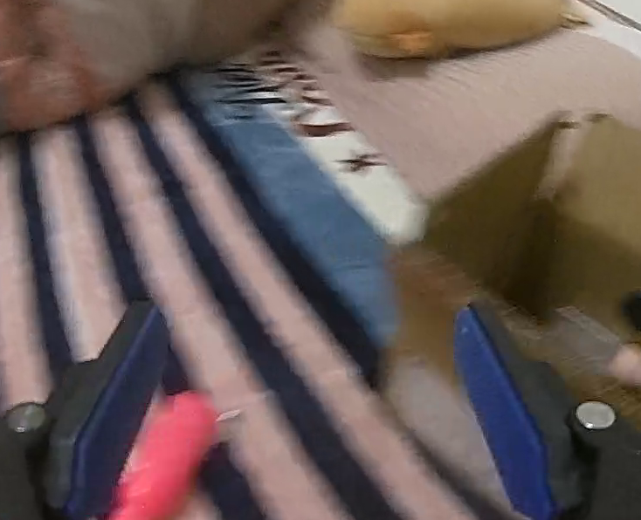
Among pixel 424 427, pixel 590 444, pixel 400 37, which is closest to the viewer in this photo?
pixel 590 444

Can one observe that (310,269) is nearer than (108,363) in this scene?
No

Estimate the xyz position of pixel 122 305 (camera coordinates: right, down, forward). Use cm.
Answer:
(-15.0, 3.9, 39.0)

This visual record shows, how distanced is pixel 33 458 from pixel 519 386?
8.6cm

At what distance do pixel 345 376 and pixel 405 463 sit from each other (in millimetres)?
75

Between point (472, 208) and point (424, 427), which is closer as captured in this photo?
point (472, 208)

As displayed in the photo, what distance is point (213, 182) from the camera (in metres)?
0.500

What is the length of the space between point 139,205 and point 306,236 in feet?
0.523

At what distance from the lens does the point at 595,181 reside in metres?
0.302

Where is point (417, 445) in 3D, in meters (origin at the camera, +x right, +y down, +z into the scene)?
(0.061, 0.120, 0.326)

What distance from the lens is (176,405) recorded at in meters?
0.306

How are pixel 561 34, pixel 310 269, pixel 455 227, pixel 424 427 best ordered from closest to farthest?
pixel 455 227 → pixel 424 427 → pixel 310 269 → pixel 561 34

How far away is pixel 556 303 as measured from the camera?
0.360 meters

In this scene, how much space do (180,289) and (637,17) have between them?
68.4 cm

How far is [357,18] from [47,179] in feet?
1.179

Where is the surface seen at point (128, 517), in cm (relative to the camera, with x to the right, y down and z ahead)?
(-10.3, 14.8, 26.1)

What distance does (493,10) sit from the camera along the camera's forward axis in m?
0.507

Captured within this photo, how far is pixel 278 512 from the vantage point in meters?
0.291

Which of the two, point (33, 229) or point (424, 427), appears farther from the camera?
point (33, 229)

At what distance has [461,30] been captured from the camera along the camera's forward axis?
502 millimetres

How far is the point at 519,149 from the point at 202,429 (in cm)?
23.3

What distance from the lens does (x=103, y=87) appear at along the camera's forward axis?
55.0 centimetres

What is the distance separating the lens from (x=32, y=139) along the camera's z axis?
540 millimetres
